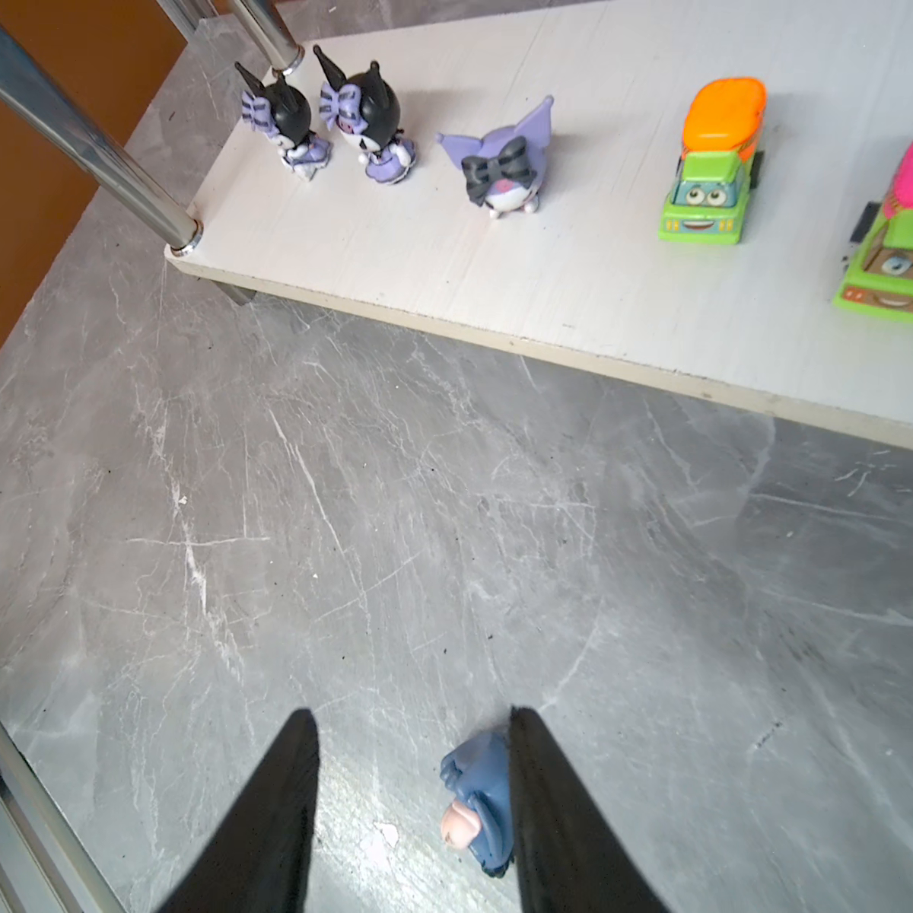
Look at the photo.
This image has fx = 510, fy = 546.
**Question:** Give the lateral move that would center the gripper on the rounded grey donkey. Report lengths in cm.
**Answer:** 2.6 centimetres to the right or so.

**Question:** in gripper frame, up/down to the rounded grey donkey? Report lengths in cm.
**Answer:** That's 12.8 centimetres down, gripper frame.

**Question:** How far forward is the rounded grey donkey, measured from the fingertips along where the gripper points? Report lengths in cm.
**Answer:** Estimated 6.7 centimetres.

